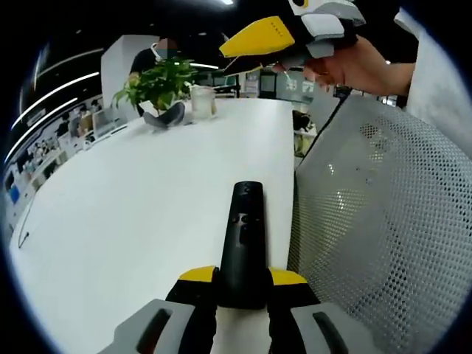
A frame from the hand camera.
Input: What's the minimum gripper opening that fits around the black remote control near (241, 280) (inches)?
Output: approximately 1.3 inches
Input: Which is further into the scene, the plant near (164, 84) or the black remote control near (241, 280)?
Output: the plant
